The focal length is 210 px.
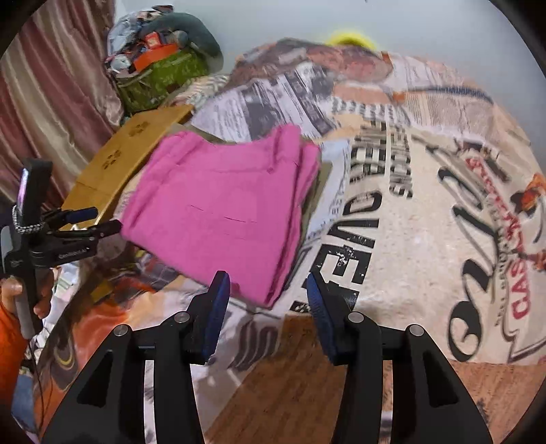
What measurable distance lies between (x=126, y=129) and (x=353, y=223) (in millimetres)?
779

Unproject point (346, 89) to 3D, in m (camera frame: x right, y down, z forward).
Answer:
(0.156, -0.263, 0.324)

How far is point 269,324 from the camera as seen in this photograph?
0.474 feet

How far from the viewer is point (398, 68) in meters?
0.294

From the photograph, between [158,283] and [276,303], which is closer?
[276,303]

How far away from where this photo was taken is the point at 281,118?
14.06 inches

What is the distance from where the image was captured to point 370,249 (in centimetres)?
14.3

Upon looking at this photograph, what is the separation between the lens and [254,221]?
0.524 ft

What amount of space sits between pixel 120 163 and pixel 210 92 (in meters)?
0.420

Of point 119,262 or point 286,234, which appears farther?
point 119,262

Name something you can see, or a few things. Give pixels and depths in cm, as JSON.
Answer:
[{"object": "pants", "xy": [222, 212], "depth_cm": 18.1}]

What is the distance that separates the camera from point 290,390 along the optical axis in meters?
0.113

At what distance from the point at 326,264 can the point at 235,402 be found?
124 millimetres

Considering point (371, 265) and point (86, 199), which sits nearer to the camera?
point (371, 265)

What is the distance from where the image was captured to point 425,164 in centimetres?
17.2

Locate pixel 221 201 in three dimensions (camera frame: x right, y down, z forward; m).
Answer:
(-0.040, -0.022, 0.188)

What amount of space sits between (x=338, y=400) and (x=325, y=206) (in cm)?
17.7

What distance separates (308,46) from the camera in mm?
378
